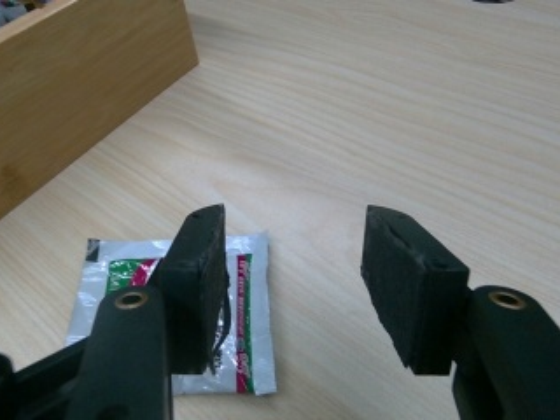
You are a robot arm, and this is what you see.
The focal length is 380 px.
Q: Is it pixel <335, 293> or pixel <412, 193> that's closer to the camera?
A: pixel <335, 293>
Q: What's the spatial distance between the packet @ <247, 296> and pixel <273, 53>? Roughly is fine.
A: 19 centimeters
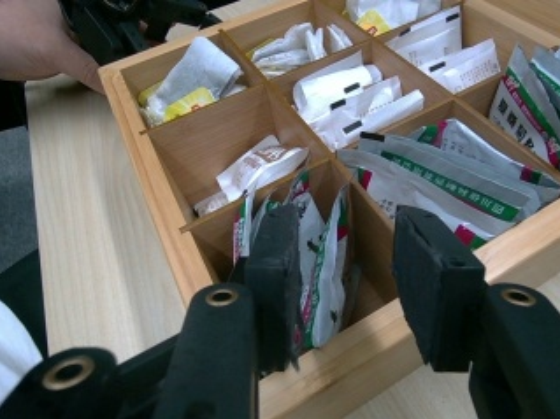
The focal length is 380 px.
Q: Is it the tea box @ <557, 228> or pixel <346, 32> that's closer to the camera?
A: the tea box @ <557, 228>
Q: What's the spatial distance between pixel <158, 27> and the tea box @ <557, 228>? Roughly is fine.
A: 33 centimeters
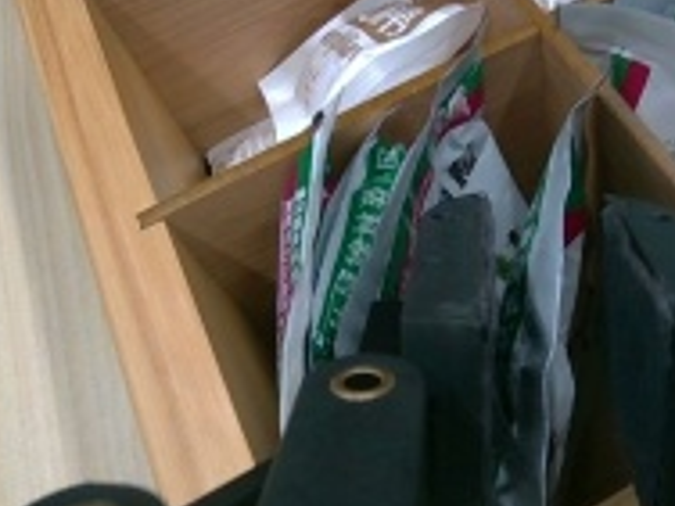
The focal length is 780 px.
Q: Is it pixel <443, 44> or pixel <658, 428> that's closer to the camera?
A: pixel <658, 428>
Q: What's the spatial distance between pixel <565, 113> and pixel <658, 428>? Roughly is fine.
A: 7 centimeters
